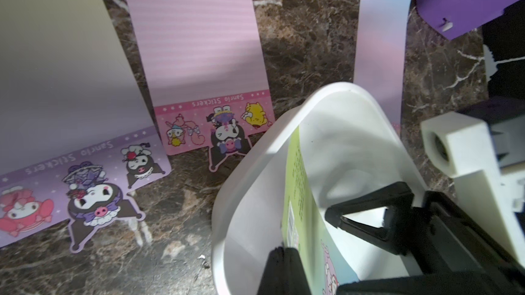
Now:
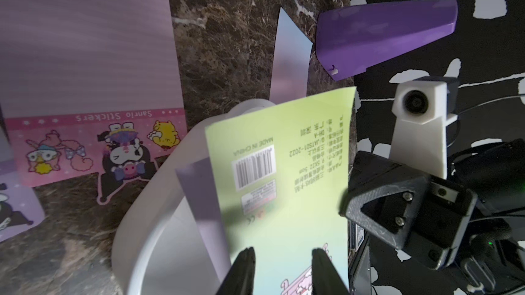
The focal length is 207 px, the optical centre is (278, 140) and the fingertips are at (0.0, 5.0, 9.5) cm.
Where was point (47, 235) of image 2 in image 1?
[173, 184]
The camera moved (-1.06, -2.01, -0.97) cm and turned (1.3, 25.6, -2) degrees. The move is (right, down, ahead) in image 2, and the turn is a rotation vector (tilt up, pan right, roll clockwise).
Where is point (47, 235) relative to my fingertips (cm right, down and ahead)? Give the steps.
In image 1: (173, 184)
Lens distortion: small
Corrected for the turn = (173, 184) rotated by (-1.3, -25.6, 2) degrees = (4, 203)
Parallax in x = 4 - 47 = -43 px
Pixels from centre = 4 - 278 = -274 px
Depth = (focal length × move right - pixels from centre × move ahead) / parallax = (207 × (-1.06) - (-274) × (-0.97)) / (-43) = (-219.42 - 265.78) / (-43) = -485.2 / (-43) = 11.3 cm
Right of the camera ≈ -12.7 cm
Down from the camera ≈ 4.9 cm
Offset = (right, down, depth) - fingertips = (-12.7, 4.9, 11.3) - (0.0, 5.0, 9.5) = (-12.7, -0.1, 1.8) cm
Would closing now pinch that exact spot? no
